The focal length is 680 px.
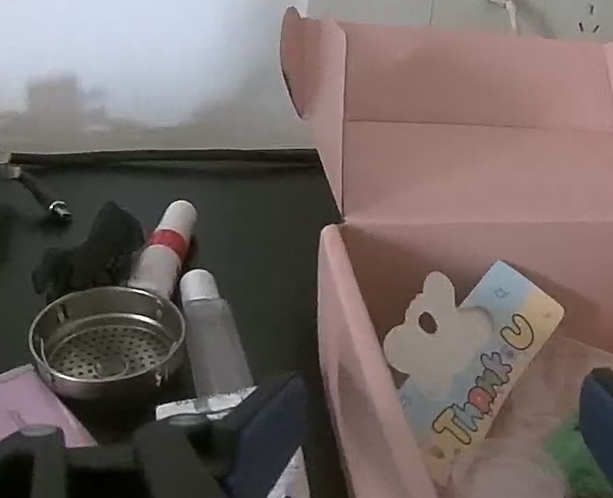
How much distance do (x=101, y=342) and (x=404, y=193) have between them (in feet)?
0.39

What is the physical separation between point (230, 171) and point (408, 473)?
0.29 metres

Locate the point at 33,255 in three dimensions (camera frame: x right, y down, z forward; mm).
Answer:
(-124, 4, 292)

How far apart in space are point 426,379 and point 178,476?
4.97 inches

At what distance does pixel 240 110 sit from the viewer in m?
0.44

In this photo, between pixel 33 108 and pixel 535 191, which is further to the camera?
pixel 33 108

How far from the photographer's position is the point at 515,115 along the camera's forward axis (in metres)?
0.34

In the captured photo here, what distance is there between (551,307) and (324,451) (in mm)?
87

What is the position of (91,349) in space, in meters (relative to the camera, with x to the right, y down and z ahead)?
(-0.074, 0.034, 0.224)

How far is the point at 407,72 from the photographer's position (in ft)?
1.08

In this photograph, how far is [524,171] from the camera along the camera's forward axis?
0.26 metres

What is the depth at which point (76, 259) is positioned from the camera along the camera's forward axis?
0.817 feet

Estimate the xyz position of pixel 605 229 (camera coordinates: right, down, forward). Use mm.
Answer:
(106, -7, 228)

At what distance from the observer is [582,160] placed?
0.918ft

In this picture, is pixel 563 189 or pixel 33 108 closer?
pixel 563 189

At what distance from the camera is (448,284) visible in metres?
0.21

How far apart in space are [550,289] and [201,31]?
0.910 ft

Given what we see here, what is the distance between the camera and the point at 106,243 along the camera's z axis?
250 millimetres

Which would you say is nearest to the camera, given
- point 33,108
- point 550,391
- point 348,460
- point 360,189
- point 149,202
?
point 348,460

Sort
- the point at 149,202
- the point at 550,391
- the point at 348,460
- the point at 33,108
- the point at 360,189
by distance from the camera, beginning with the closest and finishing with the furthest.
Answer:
the point at 348,460 < the point at 550,391 < the point at 360,189 < the point at 149,202 < the point at 33,108

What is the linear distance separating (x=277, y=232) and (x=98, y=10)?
18.9cm

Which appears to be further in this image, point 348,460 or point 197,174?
point 197,174

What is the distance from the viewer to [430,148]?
27.7 cm
